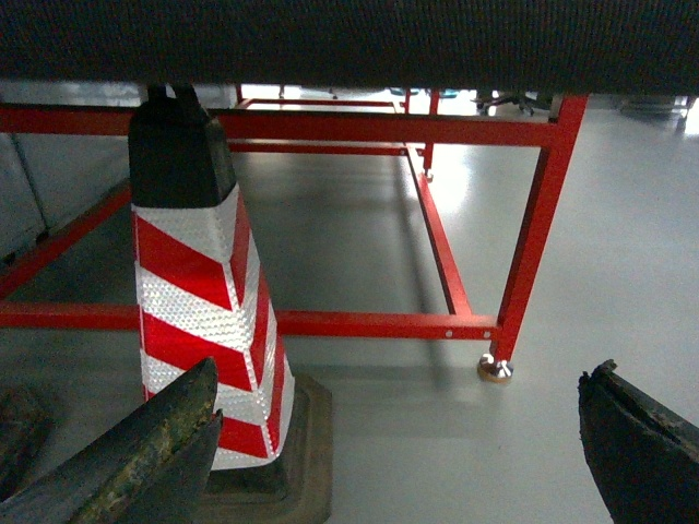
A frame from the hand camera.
> What's the straight distance from the spot at (157, 264) over to the spot at (476, 423)? [millimetres]
690 millimetres
> Figure out the depth difference between the spot at (525, 231) and the closer spot at (249, 385)
[millimetres]
284 millimetres
> Work out how far the spot at (157, 264) is from the camera's viewpoint. [millimetres]
519 millimetres
